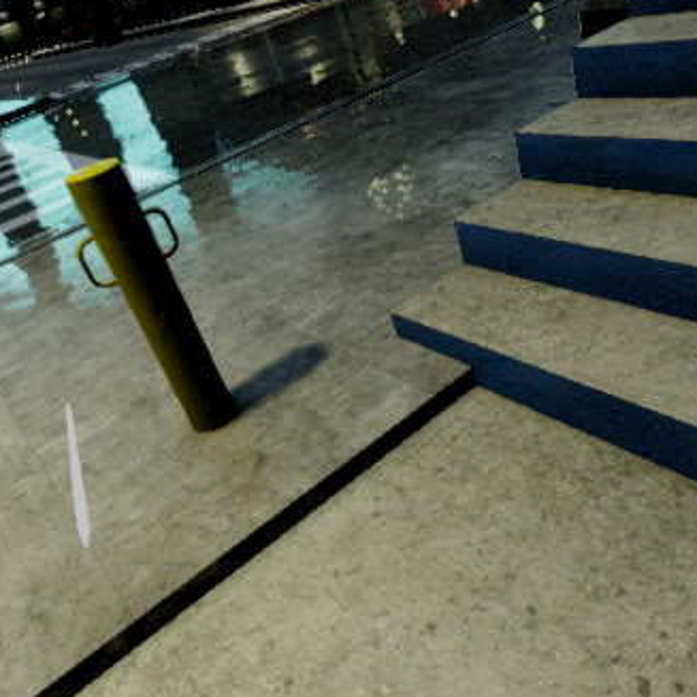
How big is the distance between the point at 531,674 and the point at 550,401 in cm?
105

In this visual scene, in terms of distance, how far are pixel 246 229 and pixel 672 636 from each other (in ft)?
13.7

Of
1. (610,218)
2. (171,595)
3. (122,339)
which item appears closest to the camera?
(171,595)

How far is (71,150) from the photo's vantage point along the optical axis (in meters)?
12.6

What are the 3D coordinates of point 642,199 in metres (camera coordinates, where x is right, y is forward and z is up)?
(1.27, 2.89, 0.65)

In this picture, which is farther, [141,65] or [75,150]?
[141,65]

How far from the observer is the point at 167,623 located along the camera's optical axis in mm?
2343

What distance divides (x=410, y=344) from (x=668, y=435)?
129cm

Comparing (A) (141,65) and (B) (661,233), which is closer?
(B) (661,233)

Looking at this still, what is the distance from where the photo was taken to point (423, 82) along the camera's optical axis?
309 inches

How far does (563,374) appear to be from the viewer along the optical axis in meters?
2.45

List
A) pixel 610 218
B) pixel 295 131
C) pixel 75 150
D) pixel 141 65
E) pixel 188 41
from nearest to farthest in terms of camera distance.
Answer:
pixel 610 218, pixel 295 131, pixel 75 150, pixel 141 65, pixel 188 41

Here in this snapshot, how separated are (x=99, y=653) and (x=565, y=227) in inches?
93.8

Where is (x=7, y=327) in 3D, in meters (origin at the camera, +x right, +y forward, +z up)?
(-2.42, 4.94, 0.16)

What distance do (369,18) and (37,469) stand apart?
16.4 meters

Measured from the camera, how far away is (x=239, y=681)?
6.81ft

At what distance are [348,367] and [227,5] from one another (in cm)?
4143

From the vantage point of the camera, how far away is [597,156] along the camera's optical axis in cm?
304

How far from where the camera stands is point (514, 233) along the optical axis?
3.00 m

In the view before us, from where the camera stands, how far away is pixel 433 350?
3.08 m

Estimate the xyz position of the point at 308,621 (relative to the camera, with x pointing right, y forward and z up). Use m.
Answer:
(-0.12, 2.18, -0.87)

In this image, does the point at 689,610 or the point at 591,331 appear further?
the point at 591,331

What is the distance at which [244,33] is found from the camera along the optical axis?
23.6 m
